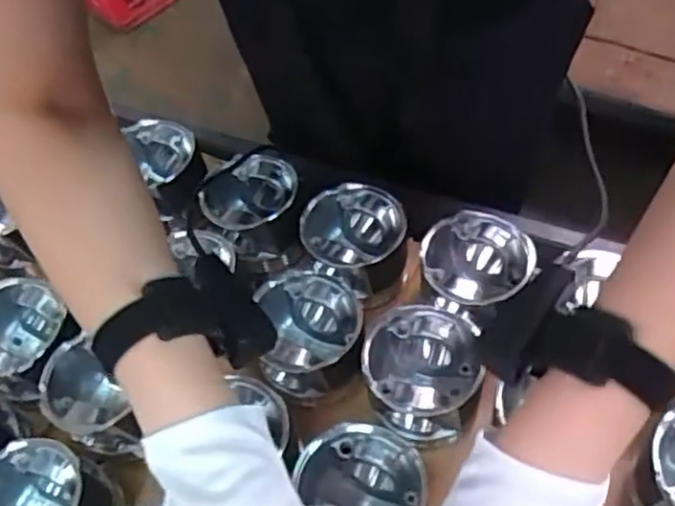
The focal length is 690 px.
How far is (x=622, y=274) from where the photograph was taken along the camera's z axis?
34.5cm

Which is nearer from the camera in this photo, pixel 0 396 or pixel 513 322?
pixel 513 322

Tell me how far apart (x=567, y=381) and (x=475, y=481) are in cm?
7.1

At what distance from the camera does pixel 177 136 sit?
701mm

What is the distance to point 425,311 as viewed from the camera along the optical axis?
55.8 centimetres

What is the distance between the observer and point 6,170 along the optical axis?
38.2 cm

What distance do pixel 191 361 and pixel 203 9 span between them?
5.107 feet

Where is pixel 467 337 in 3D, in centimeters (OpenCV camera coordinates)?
(10.3, 6.6, 54.3)

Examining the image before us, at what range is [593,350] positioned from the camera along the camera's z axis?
1.086 ft

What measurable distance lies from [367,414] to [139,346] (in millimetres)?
258

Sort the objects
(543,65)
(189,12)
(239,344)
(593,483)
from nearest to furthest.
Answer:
(593,483) < (239,344) < (543,65) < (189,12)

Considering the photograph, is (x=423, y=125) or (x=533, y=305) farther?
(x=423, y=125)

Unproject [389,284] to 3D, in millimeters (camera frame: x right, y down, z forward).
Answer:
(49, 29, 641)

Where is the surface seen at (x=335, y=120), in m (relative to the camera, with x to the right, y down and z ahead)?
(-0.002, -0.120, 0.619)

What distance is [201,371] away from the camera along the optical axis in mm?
387

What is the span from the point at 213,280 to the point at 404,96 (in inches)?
11.48

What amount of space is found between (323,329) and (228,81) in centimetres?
109.3

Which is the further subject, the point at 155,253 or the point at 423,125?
the point at 423,125

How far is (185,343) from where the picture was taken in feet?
1.27

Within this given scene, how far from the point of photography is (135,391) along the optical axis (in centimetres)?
38.6

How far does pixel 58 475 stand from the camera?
53.1 centimetres

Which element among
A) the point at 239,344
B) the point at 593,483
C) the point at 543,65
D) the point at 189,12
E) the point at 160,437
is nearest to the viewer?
the point at 593,483

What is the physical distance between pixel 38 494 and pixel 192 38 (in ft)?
4.61
